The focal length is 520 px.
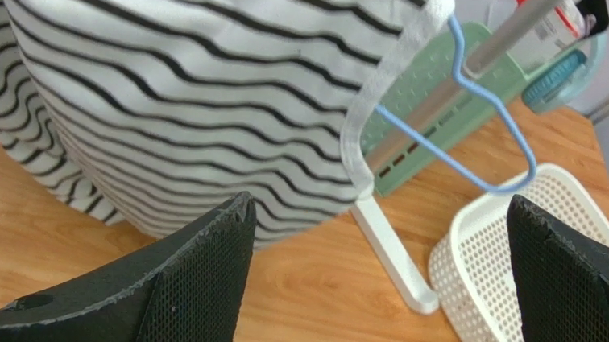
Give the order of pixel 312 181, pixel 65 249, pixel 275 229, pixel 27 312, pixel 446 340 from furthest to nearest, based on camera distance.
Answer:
pixel 446 340 → pixel 65 249 → pixel 275 229 → pixel 312 181 → pixel 27 312

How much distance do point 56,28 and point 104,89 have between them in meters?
0.037

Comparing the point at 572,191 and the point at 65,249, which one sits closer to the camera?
the point at 65,249

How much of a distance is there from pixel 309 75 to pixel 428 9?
0.066m

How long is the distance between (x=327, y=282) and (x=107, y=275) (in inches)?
20.62

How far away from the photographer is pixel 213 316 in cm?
11.9

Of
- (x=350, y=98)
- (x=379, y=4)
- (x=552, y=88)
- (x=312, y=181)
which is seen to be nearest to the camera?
(x=379, y=4)

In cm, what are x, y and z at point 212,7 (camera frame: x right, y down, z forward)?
(-3.9, -7.1, 23.0)

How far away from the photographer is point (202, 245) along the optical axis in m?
0.112

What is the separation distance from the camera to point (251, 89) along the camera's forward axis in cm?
25.7

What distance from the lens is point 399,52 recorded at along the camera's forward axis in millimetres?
222

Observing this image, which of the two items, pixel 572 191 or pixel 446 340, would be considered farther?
pixel 572 191

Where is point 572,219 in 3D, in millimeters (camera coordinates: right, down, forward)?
(436, 80, 803)

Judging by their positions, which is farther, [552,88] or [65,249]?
[552,88]

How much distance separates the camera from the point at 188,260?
104 mm

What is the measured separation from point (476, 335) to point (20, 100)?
1.675 ft

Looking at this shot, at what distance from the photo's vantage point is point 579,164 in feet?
3.232

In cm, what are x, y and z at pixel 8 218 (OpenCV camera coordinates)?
(-25.5, 4.0, 50.0)

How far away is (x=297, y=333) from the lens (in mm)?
560

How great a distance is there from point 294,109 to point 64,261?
1.093 ft

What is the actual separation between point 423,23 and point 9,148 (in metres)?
0.340

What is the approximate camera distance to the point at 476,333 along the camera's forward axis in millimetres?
599

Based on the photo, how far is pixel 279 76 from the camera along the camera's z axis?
0.813 feet
